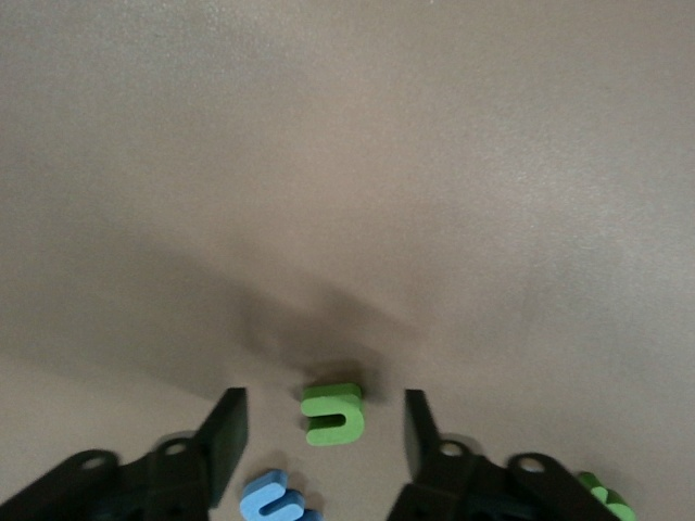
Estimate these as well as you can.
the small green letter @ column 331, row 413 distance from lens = 16cm.
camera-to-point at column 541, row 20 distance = 13cm.
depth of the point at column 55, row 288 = 15cm.
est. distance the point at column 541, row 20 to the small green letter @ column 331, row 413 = 15cm.
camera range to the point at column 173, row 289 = 16cm.
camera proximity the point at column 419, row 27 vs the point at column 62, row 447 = The point at column 419, row 27.
